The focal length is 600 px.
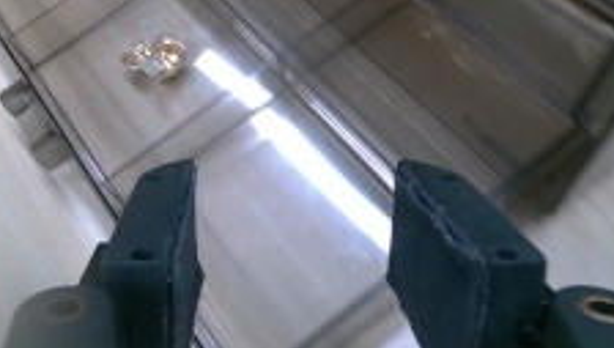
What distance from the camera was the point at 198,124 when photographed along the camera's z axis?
7.56 inches

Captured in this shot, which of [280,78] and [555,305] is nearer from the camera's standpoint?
[555,305]

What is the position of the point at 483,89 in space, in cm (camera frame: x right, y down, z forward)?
(5.3, -2.6, 18.9)

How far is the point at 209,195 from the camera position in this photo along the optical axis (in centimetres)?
18.0

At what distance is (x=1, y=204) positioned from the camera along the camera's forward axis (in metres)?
0.18

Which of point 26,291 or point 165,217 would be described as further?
point 26,291

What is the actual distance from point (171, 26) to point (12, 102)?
0.204ft

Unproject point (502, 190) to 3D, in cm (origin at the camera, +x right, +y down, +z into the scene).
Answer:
(5.5, 0.5, 17.5)

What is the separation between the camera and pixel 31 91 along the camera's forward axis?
182 millimetres

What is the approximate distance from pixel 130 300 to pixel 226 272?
0.10 m

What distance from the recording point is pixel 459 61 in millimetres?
194

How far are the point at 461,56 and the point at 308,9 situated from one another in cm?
5.4

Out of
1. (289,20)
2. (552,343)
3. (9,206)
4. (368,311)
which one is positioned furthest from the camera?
(289,20)

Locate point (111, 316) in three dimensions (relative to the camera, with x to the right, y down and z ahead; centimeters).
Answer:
(-2.3, 1.7, 6.7)

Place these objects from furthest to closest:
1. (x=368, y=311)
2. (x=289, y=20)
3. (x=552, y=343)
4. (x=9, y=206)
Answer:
(x=289, y=20)
(x=9, y=206)
(x=368, y=311)
(x=552, y=343)

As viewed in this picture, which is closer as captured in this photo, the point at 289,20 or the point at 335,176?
the point at 335,176

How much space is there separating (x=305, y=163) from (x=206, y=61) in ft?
0.17

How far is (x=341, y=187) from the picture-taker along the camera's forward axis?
0.18m

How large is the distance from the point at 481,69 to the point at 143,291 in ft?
0.49

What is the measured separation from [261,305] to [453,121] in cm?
7.9

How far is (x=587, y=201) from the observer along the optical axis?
0.567 ft

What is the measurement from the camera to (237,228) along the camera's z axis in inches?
6.89

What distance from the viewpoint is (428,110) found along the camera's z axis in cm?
18.7
